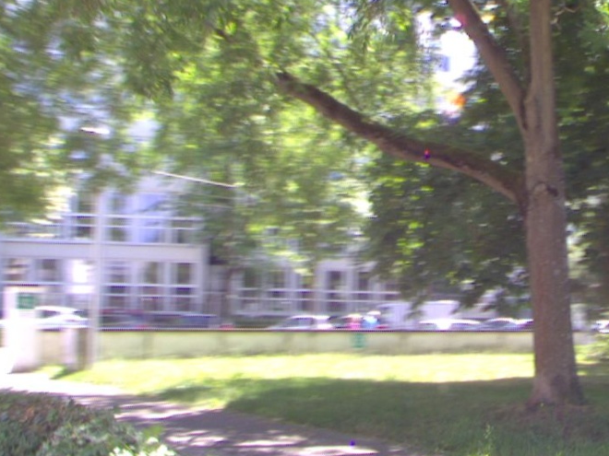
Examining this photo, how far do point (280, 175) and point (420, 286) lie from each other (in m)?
3.14

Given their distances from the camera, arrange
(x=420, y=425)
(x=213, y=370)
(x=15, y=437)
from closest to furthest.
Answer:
(x=15, y=437) < (x=420, y=425) < (x=213, y=370)

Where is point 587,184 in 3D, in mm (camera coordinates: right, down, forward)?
(5173, -758, 16222)

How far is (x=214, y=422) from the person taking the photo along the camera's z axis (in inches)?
405

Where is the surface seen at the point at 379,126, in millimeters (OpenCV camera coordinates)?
(958, -1216, 11413)

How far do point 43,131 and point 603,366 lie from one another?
14189mm

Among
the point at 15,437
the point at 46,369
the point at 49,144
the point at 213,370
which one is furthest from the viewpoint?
the point at 46,369

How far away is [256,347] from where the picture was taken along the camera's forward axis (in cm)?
2317

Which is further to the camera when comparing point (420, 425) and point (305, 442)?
point (420, 425)

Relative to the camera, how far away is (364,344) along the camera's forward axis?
2493 centimetres

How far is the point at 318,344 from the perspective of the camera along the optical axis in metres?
24.2

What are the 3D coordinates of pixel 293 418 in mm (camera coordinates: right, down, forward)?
(-106, 2126, 10402)

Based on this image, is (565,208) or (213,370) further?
(213,370)

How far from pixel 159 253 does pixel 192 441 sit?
145 ft

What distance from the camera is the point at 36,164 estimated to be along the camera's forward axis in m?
15.1

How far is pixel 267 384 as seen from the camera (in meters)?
14.7

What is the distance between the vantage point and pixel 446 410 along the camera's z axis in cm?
1039

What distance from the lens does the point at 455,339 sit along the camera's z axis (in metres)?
26.7

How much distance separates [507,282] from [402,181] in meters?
3.00

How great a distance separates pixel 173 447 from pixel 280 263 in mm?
48206

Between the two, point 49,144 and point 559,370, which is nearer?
point 559,370

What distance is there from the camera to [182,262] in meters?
52.2

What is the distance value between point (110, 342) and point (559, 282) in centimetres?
1369
